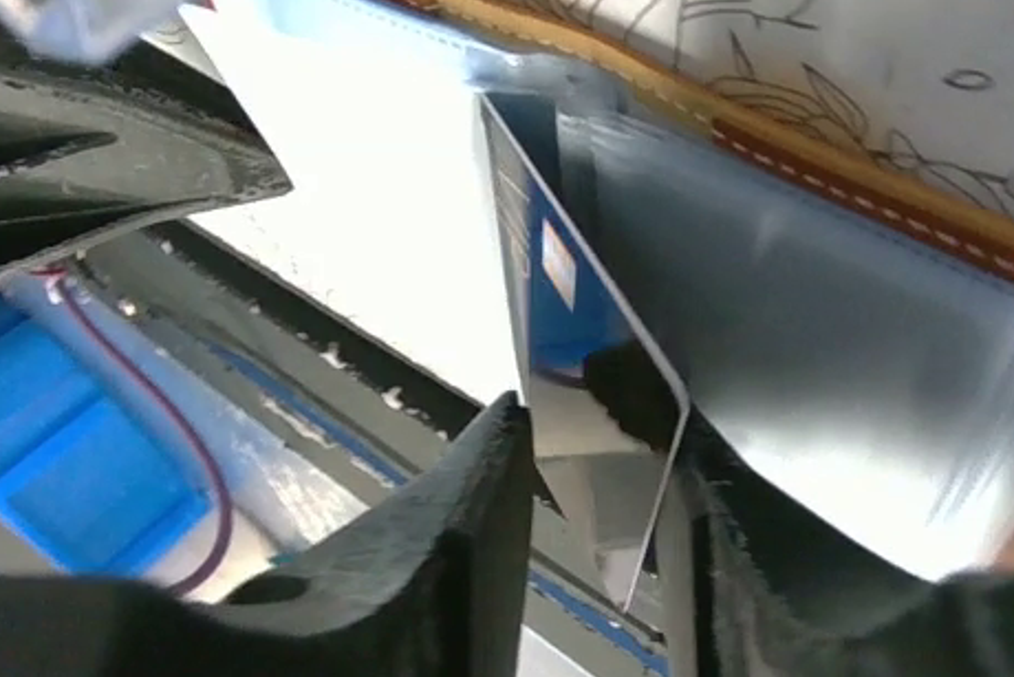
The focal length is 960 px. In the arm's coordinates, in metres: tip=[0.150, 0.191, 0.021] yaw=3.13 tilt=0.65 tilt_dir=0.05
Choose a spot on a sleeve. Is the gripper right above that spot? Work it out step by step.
Sleeve: at (845, 325)
Spot straight below the gripper: (592, 408)
Gap right in the picture ≈ 0.031 m
Gap up in the picture ≈ 0.035 m
Picture right, in the arm's axes = (cos(yaw), sin(yaw)) = (cos(3.13), sin(3.13)) = (-1.000, 0.012)
Picture up, in the arm's axes = (-sin(yaw), cos(yaw)) = (-0.012, -1.000)
Move = gap right × picture right + gap up × picture up = 0.031 × (-1.000, 0.012) + 0.035 × (-0.012, -1.000) = (-0.031, -0.035) m
Goal = tip + move = (0.150, 0.191) + (-0.031, -0.035) = (0.119, 0.156) m
Length of the move = √((-0.031)² + (-0.035)²) = 0.047 m
Lined up (within 0.02 m)? 0.047 ≥ 0.02, so no
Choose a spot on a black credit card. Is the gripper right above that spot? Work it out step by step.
Black credit card: at (569, 281)
Spot straight below the gripper: (592, 408)
Gap right in the picture ≈ -0.003 m
Gap up in the picture ≈ 0.029 m
Picture right, in the arm's axes = (cos(yaw), sin(yaw)) = (cos(3.13), sin(3.13)) = (-1.000, 0.012)
Picture up, in the arm's axes = (-sin(yaw), cos(yaw)) = (-0.012, -1.000)
Move = gap right × picture right + gap up × picture up = -0.003 × (-1.000, 0.012) + 0.029 × (-0.012, -1.000) = (0.003, -0.029) m
Goal = tip + move = (0.150, 0.191) + (0.003, -0.029) = (0.153, 0.162) m
Length of the move = √(0.003² + (-0.029)²) = 0.029 m
Lined up (within 0.02 m)? 0.029 ≥ 0.02, so no
